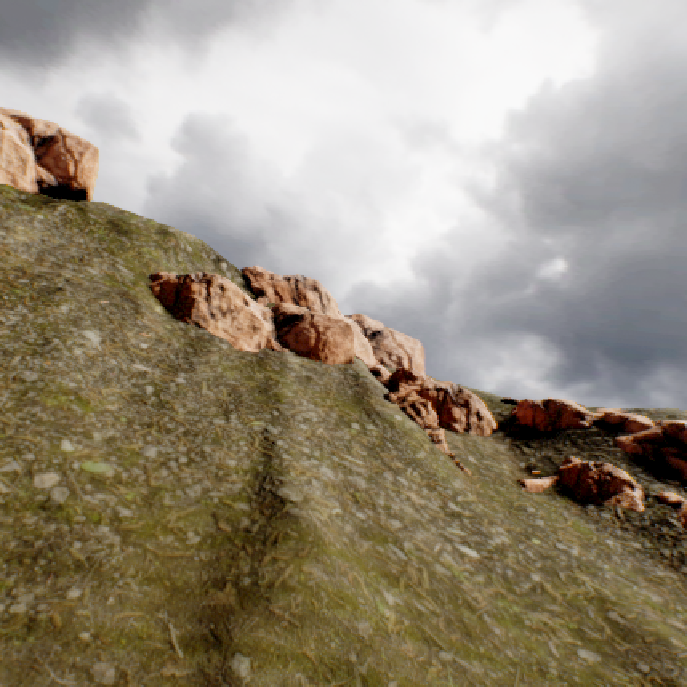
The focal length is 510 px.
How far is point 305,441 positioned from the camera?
37693 millimetres

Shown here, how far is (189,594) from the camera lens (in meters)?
22.3

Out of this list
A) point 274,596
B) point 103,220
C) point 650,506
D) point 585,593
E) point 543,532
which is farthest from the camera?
point 103,220

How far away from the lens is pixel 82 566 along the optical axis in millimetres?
22215

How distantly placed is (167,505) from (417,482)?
18898mm

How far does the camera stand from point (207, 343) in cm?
5089

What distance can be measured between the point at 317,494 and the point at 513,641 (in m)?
12.2

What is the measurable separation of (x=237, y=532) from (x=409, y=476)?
54.0 ft

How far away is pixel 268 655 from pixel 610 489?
118ft

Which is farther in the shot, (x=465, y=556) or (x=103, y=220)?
(x=103, y=220)

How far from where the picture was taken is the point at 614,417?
56.4 m

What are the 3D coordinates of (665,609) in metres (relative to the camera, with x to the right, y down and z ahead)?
(18.85, 15.57, 32.24)

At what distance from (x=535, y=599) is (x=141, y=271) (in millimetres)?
53113

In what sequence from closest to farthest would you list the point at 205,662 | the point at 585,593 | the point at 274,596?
the point at 205,662 < the point at 274,596 < the point at 585,593

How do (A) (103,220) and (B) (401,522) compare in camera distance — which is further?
(A) (103,220)

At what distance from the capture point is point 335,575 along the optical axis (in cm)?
2495

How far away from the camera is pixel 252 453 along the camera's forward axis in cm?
3427

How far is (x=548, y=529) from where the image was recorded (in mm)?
39383

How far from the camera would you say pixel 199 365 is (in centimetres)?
4531

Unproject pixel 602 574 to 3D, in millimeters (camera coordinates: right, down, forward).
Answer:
(16503, 14684, 34706)

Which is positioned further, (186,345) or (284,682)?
(186,345)

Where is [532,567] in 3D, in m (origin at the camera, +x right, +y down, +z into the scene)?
(11.71, 13.94, 33.62)

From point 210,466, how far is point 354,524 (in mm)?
9449
